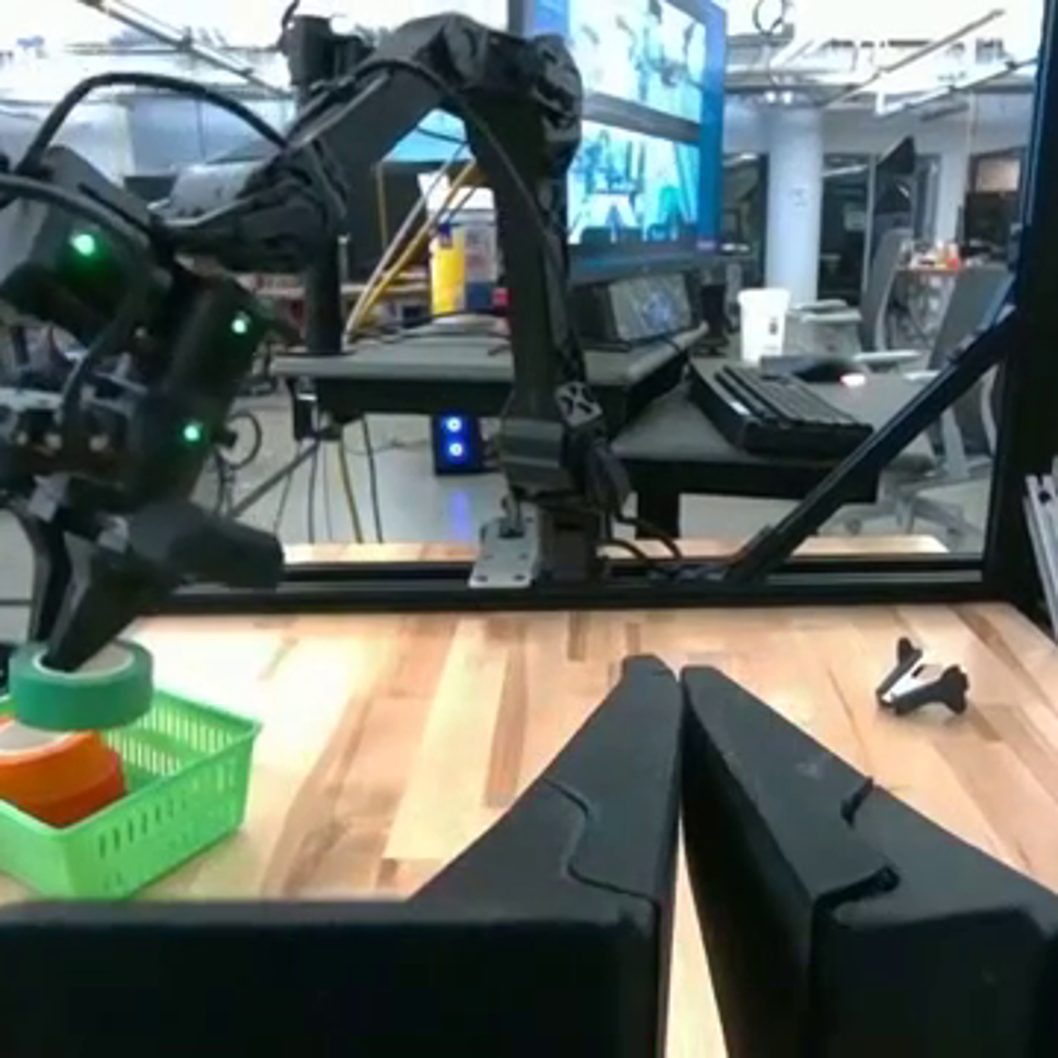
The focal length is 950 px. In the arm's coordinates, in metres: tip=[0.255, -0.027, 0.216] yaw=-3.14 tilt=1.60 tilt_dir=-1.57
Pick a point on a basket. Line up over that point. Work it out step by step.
Basket: at (101, 856)
Spot straight below the gripper: below the image
Offset right in the image ~ -0.232 m
Offset up in the image ~ 0.250 m
Image right, in the arm's axes = (cos(yaw), sin(yaw)) = (cos(-3.14), sin(-3.14)) = (-1.000, -0.002)
Image up, in the arm's axes = (-sin(yaw), cos(yaw)) = (0.002, -1.000)
Move = offset right * image right + offset up * image up = -0.232 * (-1.000, -0.002) + 0.250 * (0.002, -1.000) = (0.233, -0.250) m
Target = tip + move = (0.255, -0.027) + (0.233, -0.250) = (0.488, -0.277) m
Distance to move = sqrt(0.233**2 + (-0.250)**2) = 0.342 m
Lined up before the move (within 0.02 m)? 0.342 >= 0.02, so no
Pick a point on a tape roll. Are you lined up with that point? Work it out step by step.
Tape roll: at (89, 700)
Spot straight below the gripper: below the image
Offset right in the image ~ -0.256 m
Offset up in the image ~ 0.305 m
Image right, in the arm's axes = (cos(yaw), sin(yaw)) = (cos(-3.14), sin(-3.14)) = (-1.000, -0.002)
Image up, in the arm's axes = (-sin(yaw), cos(yaw)) = (0.002, -1.000)
Move = offset right * image right + offset up * image up = -0.256 * (-1.000, -0.002) + 0.305 * (0.002, -1.000) = (0.257, -0.304) m
Target = tip + move = (0.255, -0.027) + (0.257, -0.304) = (0.512, -0.331) m
Distance to move = sqrt(0.257**2 + (-0.304)**2) = 0.398 m
Lined up (within 0.02 m)? 0.398 >= 0.02, so no
